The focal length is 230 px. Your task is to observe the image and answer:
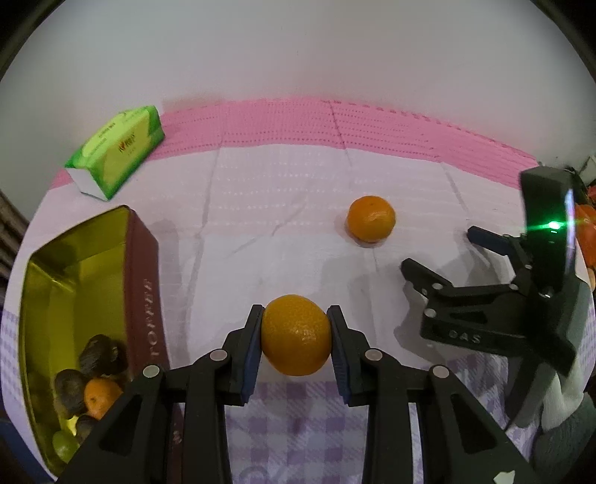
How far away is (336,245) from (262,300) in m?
0.08

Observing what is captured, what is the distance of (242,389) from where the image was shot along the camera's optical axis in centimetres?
6.3

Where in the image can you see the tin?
[75,282]

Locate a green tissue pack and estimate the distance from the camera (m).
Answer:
(117, 150), 0.195 m

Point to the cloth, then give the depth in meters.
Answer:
(279, 208), 0.206 meters

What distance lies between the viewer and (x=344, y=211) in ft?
0.68

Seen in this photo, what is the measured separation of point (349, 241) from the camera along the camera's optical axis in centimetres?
19.2

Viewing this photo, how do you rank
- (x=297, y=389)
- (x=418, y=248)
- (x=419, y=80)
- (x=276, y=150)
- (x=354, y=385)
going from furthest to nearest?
(x=419, y=80)
(x=276, y=150)
(x=418, y=248)
(x=297, y=389)
(x=354, y=385)

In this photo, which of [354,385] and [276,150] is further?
[276,150]

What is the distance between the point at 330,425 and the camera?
4.75 inches

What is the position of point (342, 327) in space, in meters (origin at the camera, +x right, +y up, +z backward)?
(0.019, -0.031, -0.091)

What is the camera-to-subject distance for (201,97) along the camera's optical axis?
303mm

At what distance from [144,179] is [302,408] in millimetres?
290

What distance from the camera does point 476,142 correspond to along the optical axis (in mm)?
312

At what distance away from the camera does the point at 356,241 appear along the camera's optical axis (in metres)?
0.19

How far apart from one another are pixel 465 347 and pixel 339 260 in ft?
0.38

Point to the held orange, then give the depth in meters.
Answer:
[295,335], 0.088 meters

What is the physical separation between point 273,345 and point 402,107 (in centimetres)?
43.1

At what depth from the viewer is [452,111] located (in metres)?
0.31

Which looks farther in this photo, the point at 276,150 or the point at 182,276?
the point at 276,150

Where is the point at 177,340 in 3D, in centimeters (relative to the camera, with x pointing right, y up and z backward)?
(-8.8, -6.4, -14.5)
